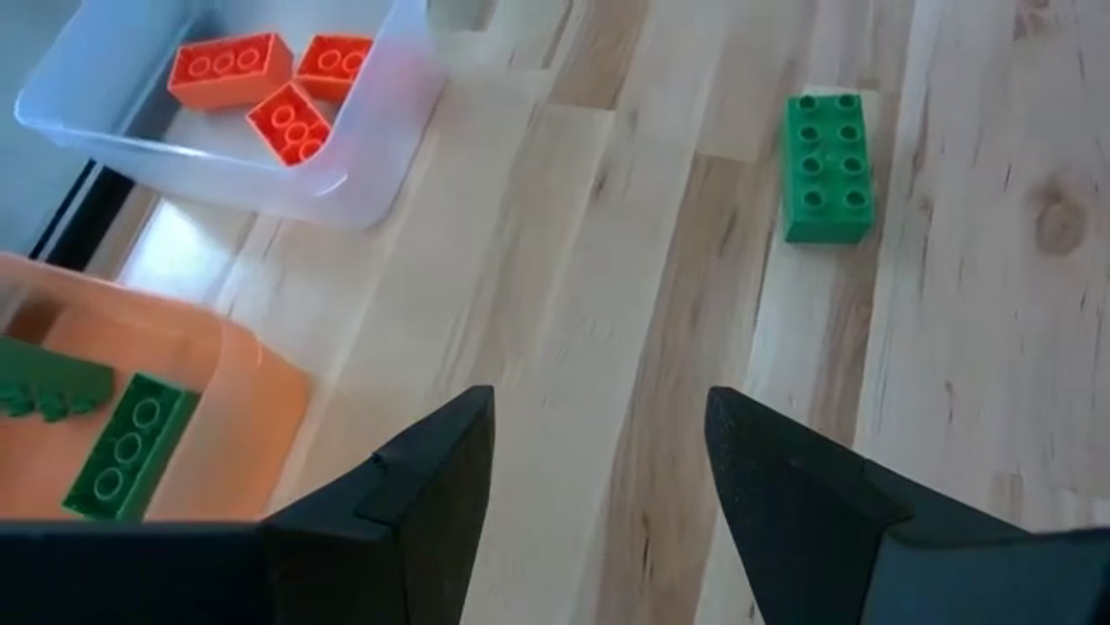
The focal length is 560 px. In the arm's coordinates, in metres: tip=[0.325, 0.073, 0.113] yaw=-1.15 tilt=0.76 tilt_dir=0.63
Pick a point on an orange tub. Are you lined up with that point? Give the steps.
Orange tub: at (91, 320)
Spot straight below the gripper: (646, 483)
Offset right in the picture ~ -0.288 m
Offset up in the picture ~ 0.089 m
Picture right, in the arm's axes = (cos(yaw), sin(yaw)) = (cos(-1.15), sin(-1.15)) = (0.408, -0.913)
Picture up, in the arm's axes = (-sin(yaw), cos(yaw)) = (0.913, 0.408)
Move = offset right * picture right + offset up * picture up = -0.288 * (0.408, -0.913) + 0.089 * (0.913, 0.408) = (-0.036, 0.299) m
Target = tip + move = (0.325, 0.073) + (-0.036, 0.299) = (0.289, 0.372) m
Length of the move = sqrt((-0.036)**2 + 0.299**2) = 0.301 m
Lined up (within 0.02 m)? 0.301 >= 0.02, so no
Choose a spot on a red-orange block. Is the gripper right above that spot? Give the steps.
Red-orange block: at (229, 70)
Spot straight below the gripper: (646, 483)
Offset right in the picture ~ -0.221 m
Offset up in the picture ~ 0.229 m
Picture right, in the arm's axes = (cos(yaw), sin(yaw)) = (cos(-1.15), sin(-1.15)) = (0.408, -0.913)
Picture up, in the arm's axes = (-sin(yaw), cos(yaw)) = (0.913, 0.408)
Move = offset right * picture right + offset up * picture up = -0.221 * (0.408, -0.913) + 0.229 * (0.913, 0.408) = (0.119, 0.295) m
Target = tip + move = (0.325, 0.073) + (0.119, 0.295) = (0.444, 0.368) m
Length of the move = sqrt(0.119**2 + 0.295**2) = 0.318 m
Lined up (within 0.02 m)? 0.318 >= 0.02, so no
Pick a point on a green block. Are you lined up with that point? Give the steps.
Green block: at (826, 165)
Spot straight below the gripper: (646, 483)
Offset right in the picture ~ 0.084 m
Offset up in the picture ~ 0.124 m
Picture right, in the arm's axes = (cos(yaw), sin(yaw)) = (cos(-1.15), sin(-1.15)) = (0.408, -0.913)
Picture up, in the arm's axes = (-sin(yaw), cos(yaw)) = (0.913, 0.408)
Move = offset right * picture right + offset up * picture up = 0.084 * (0.408, -0.913) + 0.124 * (0.913, 0.408) = (0.147, -0.026) m
Target = tip + move = (0.325, 0.073) + (0.147, -0.026) = (0.472, 0.047) m
Length of the move = sqrt(0.147**2 + (-0.026)**2) = 0.149 m
Lined up (within 0.02 m)? 0.149 >= 0.02, so no
